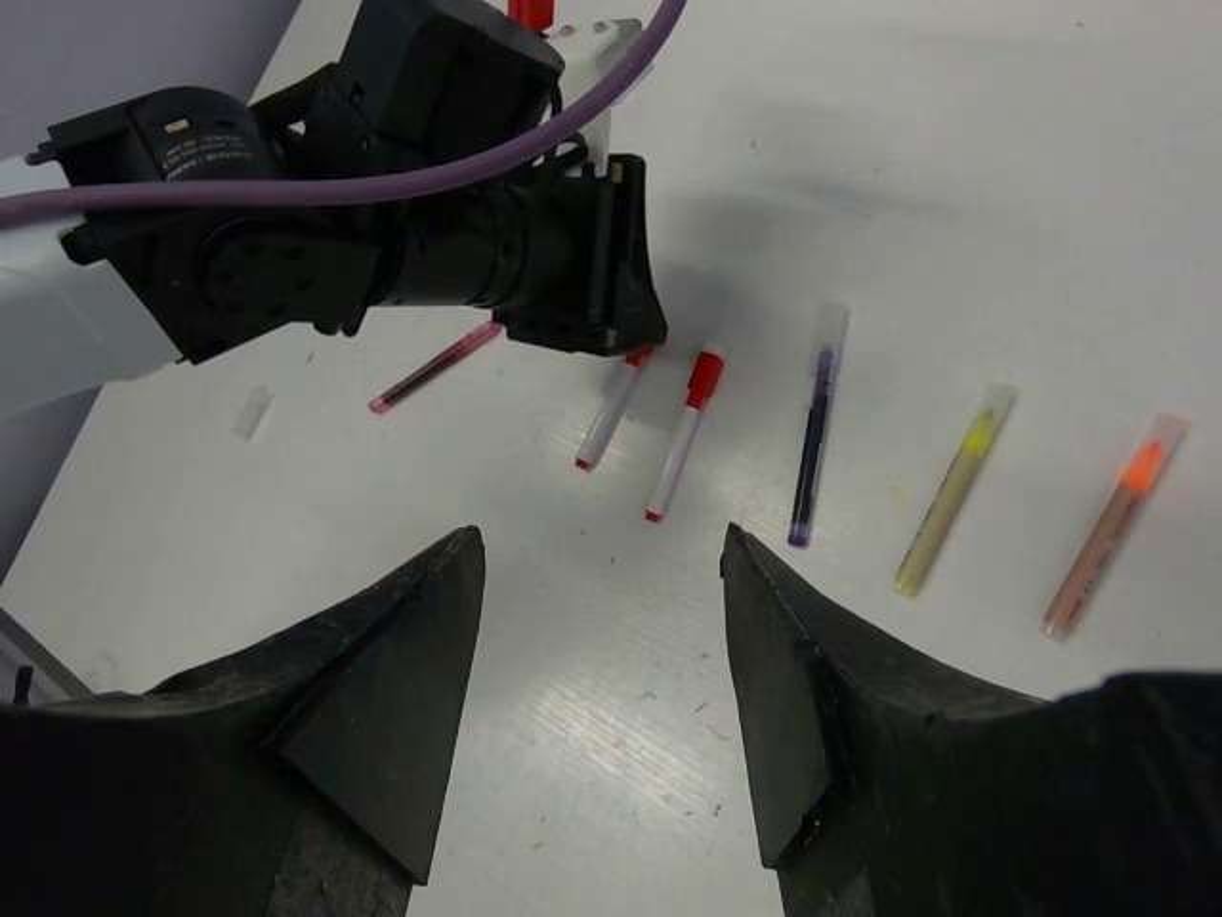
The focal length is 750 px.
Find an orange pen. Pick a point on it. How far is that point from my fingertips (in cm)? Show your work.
Where the fingertips would meet: at (598, 547), depth: about 14.9 cm
Orange pen: at (1169, 428), depth: about 35.9 cm
Ahead = object depth - fingertip depth = 35.9 - 14.9 = 21.0 cm
Right of the fingertips: about 26.9 cm
Down from the fingertips: about -3.1 cm
Straight-line distance = sqrt(ahead^2 + right^2 + down^2) = sqrt(21.0^2 + 26.9^2 + (-3.1)^2) = 34.3 cm
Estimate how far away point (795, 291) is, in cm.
44.7
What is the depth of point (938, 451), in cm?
39.6
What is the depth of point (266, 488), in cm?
56.6
